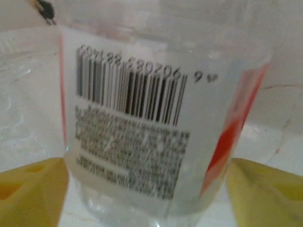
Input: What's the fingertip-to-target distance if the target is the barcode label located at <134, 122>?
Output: 1.8 inches
